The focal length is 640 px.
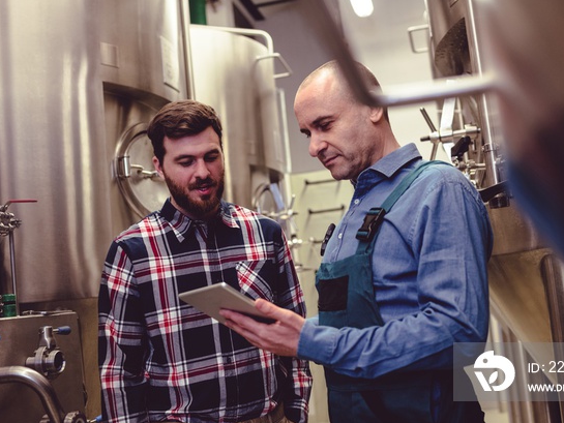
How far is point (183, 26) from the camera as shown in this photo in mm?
2984

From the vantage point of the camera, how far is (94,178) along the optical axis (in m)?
2.25

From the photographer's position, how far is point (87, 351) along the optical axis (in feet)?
7.37

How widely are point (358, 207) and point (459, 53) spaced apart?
1.46 metres

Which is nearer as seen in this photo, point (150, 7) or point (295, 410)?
point (295, 410)

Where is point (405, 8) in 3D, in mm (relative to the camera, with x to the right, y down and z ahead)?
(1094, -1801, 5731)

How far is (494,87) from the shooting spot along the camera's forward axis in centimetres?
36

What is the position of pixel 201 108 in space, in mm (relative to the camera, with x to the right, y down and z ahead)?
(-207, -265, 1656)

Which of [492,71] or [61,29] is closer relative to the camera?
[492,71]

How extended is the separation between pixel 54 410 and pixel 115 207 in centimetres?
103

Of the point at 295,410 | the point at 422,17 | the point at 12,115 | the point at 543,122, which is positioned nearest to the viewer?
the point at 543,122

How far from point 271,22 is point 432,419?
6297 mm

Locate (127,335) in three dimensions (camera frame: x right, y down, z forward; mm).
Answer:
(-345, 278, 1442)

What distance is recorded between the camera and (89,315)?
7.22 feet

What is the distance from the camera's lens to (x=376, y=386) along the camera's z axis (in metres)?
1.08

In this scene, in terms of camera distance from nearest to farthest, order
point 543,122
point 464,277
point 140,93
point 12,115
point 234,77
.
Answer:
point 543,122 → point 464,277 → point 12,115 → point 140,93 → point 234,77

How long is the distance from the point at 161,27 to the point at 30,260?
1148mm

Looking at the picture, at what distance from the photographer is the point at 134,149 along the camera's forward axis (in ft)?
8.01

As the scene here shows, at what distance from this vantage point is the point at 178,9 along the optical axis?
2.94 metres

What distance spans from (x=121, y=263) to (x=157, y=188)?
3.71 feet

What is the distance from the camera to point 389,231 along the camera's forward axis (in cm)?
111

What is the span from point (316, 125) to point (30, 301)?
4.00 ft

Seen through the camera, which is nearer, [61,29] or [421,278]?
[421,278]
